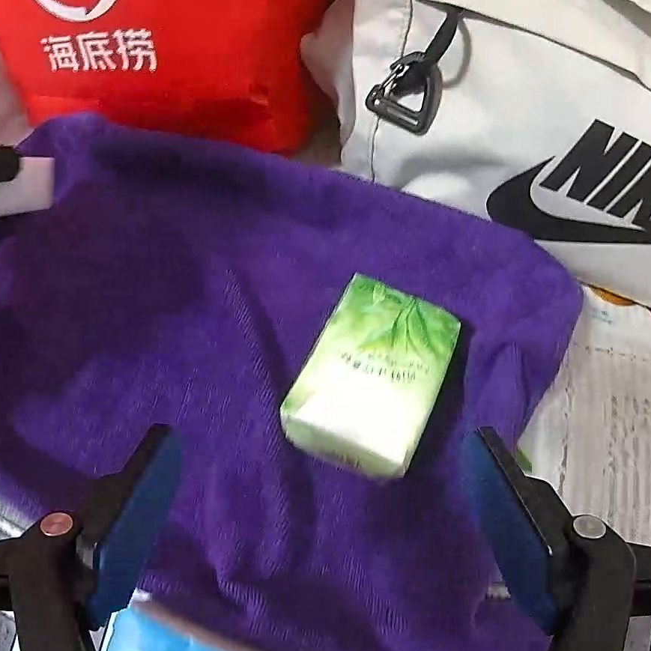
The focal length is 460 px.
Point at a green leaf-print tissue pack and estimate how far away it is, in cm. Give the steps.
Position in the image: (360, 398)
Opposite edges: (310, 353), (433, 404)
Size in pixels = sqrt((433 - 310)^2 + (404 - 353)^2) = 133 px
Real size ≈ 5.3 cm
Depth = focal length * real size / size in pixels = 460 * 5.3 / 133 = 18.3 cm
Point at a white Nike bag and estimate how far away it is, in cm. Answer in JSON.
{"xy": [552, 77], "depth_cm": 16.8}
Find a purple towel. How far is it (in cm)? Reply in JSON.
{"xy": [177, 284], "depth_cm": 23.3}
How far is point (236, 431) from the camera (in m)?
0.189
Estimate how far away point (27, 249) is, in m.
0.246
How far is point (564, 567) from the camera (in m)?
0.063
